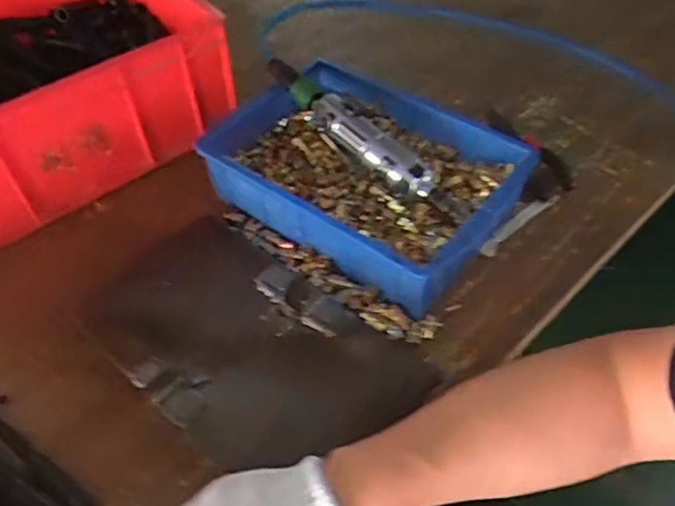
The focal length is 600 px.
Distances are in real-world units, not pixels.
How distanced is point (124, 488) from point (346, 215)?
12.45 inches

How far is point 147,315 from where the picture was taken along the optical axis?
21.63 inches

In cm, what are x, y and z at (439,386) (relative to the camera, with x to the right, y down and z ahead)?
(8.9, 11.6, 52.0)

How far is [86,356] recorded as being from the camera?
533 mm

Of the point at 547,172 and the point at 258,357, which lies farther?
the point at 547,172

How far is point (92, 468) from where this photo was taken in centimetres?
48.0

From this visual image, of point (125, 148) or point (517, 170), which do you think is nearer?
point (517, 170)

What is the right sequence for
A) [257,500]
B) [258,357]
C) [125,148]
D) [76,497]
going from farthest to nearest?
[125,148], [258,357], [76,497], [257,500]

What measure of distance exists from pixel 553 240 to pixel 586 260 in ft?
0.12

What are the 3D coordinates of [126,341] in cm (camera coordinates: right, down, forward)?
(-18.8, 7.9, 53.1)

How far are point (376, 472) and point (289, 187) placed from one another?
1.102 feet

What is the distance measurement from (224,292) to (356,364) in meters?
0.15

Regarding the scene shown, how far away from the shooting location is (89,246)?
0.65 meters

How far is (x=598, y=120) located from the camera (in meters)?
0.81

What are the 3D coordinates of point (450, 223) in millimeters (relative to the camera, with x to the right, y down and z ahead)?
(109, -29, 578)

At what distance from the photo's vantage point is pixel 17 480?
0.44 m

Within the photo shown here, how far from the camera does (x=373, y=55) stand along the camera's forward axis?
3.316 ft

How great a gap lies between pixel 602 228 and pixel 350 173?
0.906 ft

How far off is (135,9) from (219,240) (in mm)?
406

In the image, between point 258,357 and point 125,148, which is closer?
point 258,357

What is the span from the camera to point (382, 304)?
55.5cm

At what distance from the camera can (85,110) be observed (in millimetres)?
621

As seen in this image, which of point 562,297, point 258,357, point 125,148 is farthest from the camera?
point 125,148
